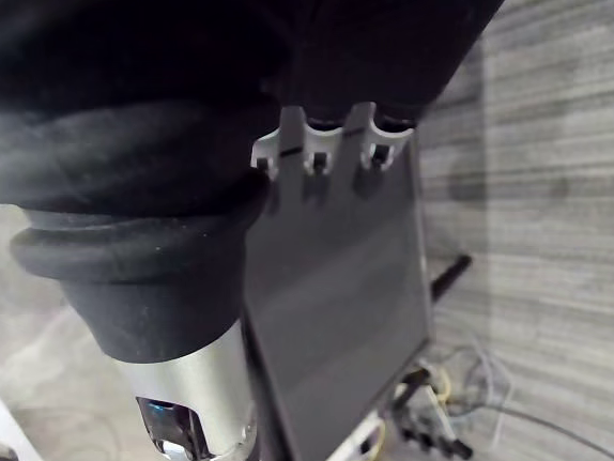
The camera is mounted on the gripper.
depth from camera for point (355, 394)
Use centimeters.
Around 48.9 centimeters.
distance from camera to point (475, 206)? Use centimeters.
About 66.2 centimeters from the camera.
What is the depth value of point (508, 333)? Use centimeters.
The camera is 72.8 centimeters from point (508, 333).
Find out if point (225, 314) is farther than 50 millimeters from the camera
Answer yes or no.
yes
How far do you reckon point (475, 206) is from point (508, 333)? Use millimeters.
They're about 306 millimeters apart.
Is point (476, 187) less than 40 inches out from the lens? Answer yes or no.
yes
